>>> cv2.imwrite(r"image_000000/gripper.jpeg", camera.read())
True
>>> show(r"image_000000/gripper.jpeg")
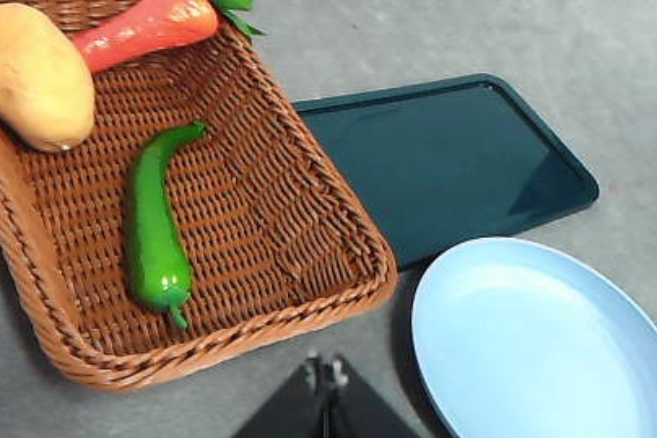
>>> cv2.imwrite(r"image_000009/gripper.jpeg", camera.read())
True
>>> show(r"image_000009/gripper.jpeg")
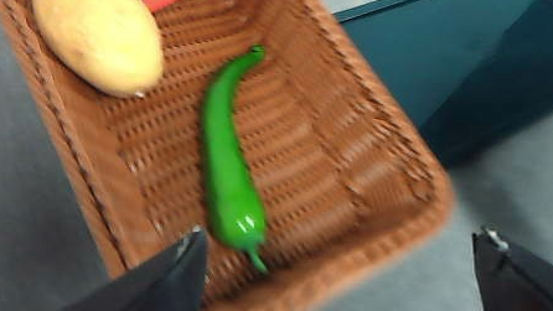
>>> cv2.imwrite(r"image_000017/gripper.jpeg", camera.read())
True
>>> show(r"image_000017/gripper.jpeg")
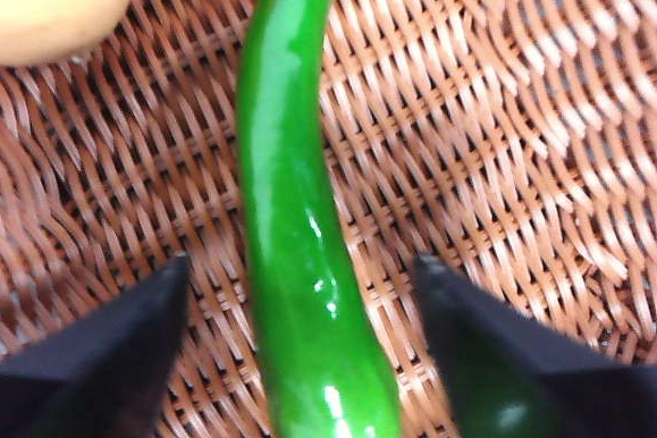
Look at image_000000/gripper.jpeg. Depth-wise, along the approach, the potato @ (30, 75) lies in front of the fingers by thirty centimetres.
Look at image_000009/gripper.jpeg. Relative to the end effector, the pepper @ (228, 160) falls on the left.
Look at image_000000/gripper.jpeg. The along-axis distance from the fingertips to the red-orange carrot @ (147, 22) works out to thirty-nine centimetres.
